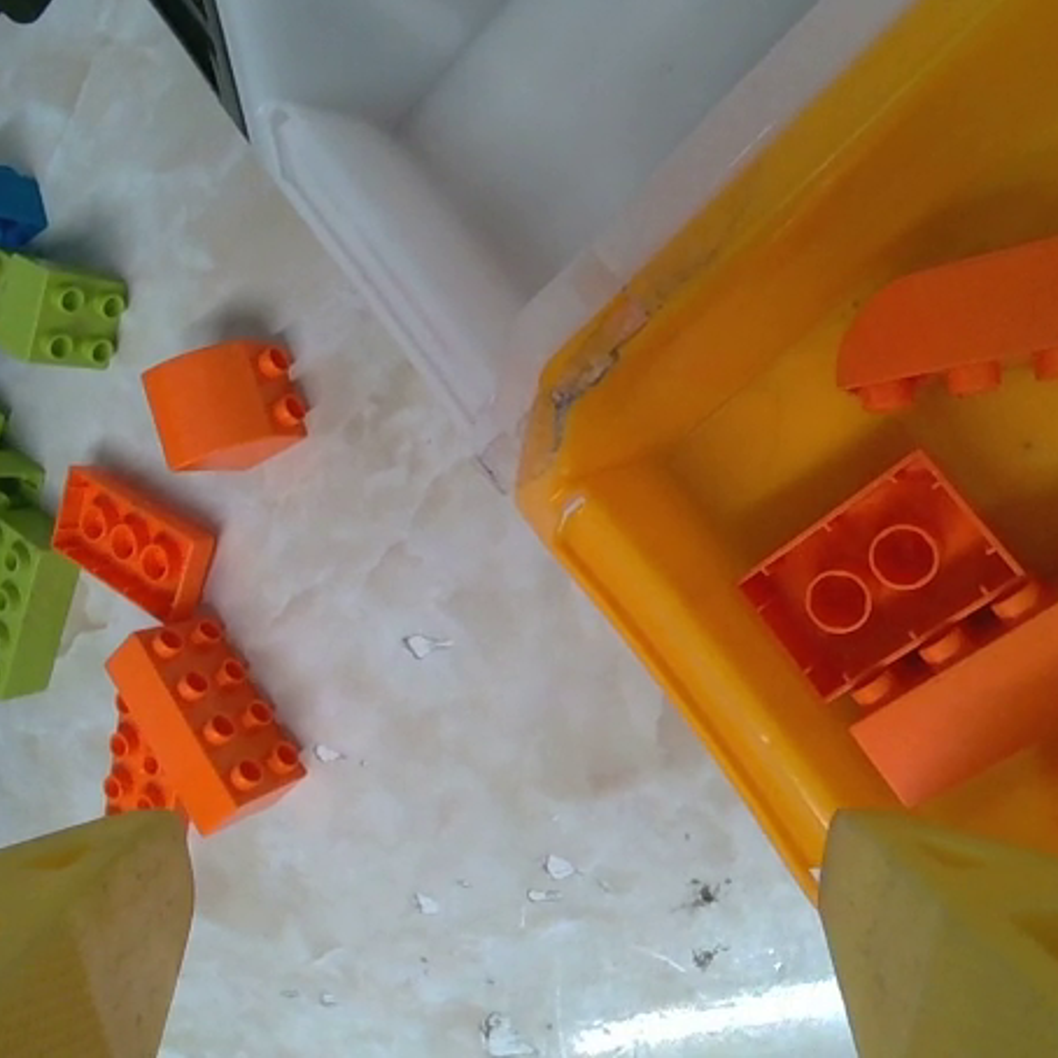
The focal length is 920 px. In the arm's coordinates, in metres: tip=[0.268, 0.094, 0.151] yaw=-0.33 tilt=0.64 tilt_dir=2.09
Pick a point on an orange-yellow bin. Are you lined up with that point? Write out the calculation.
Orange-yellow bin: pixel (688, 616)
Going straight down, the gripper lands at: (757, 664)
Gap right in the picture ≈ -0.014 m
Gap up in the picture ≈ 0.009 m
Picture right, in the arm's axes = (cos(yaw), sin(yaw)) = (cos(-0.33), sin(-0.33)) = (0.946, -0.324)
Picture up, in the arm's axes = (-sin(yaw), cos(yaw)) = (0.324, 0.946)
Move = gap right * picture right + gap up * picture up = -0.014 * (0.946, -0.324) + 0.009 * (0.324, 0.946) = (-0.010, 0.013) m
New position = tip + move = (0.268, 0.094) + (-0.010, 0.013) = (0.258, 0.107) m
Length of the move = sqrt((-0.010)^2 + 0.013^2) = 0.016 m
Lined up (within 0.02 m)? 0.016 < 0.02, so yes
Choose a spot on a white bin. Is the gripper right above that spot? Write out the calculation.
White bin: pixel (455, 78)
Going straight down, the gripper lands at: (757, 664)
Gap right in the picture ≈ -0.091 m
Gap up in the picture ≈ 0.146 m
Picture right, in the arm's axes = (cos(yaw), sin(yaw)) = (cos(-0.33), sin(-0.33)) = (0.946, -0.324)
Picture up, in the arm's axes = (-sin(yaw), cos(yaw)) = (0.324, 0.946)
Move = gap right * picture right + gap up * picture up = -0.091 * (0.946, -0.324) + 0.146 * (0.324, 0.946) = (-0.039, 0.168) m
New position = tip + move = (0.268, 0.094) + (-0.039, 0.168) = (0.229, 0.262) m
Length of the move = sqrt((-0.039)^2 + 0.168^2) = 0.172 m
Lined up (within 0.02 m)? 0.172 >= 0.02, so no
